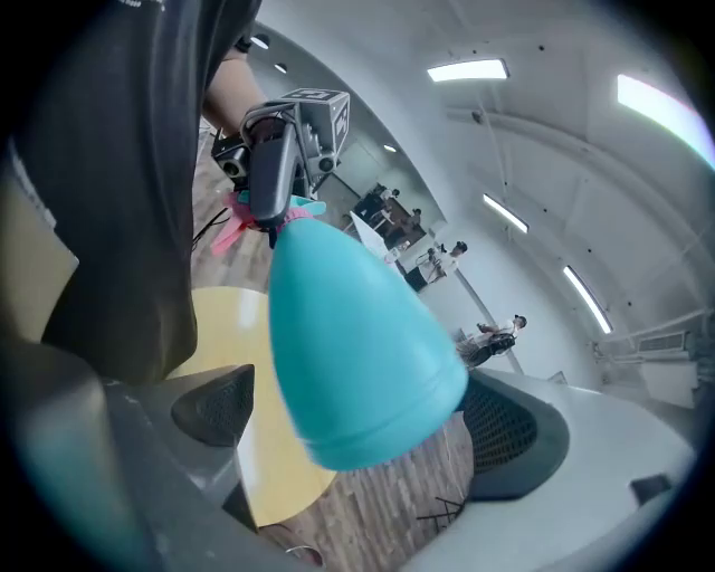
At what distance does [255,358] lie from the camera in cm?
41.5

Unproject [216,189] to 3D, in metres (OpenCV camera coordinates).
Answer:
(-1.746, -1.214, 1.602)

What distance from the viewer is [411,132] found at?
9.662 feet

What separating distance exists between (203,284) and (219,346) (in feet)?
3.692

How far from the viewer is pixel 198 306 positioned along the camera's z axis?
36.3 centimetres

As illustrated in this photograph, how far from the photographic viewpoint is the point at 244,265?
1475 millimetres

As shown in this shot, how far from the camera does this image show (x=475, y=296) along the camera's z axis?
403.5 cm

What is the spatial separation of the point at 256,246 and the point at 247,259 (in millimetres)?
256

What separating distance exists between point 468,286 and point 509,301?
3.850 ft

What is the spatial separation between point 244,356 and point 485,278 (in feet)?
17.435

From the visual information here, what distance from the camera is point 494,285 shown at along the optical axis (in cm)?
377.9

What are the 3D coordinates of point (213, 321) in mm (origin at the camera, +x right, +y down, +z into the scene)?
(-386, 97, 380)

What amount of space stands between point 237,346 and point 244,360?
4.1cm

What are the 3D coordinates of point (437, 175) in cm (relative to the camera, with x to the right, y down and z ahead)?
(223.0, -298.4, 386.6)

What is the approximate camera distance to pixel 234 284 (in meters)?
1.295

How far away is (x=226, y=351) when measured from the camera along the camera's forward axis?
14.33 inches

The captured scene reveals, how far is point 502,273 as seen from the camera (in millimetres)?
3716
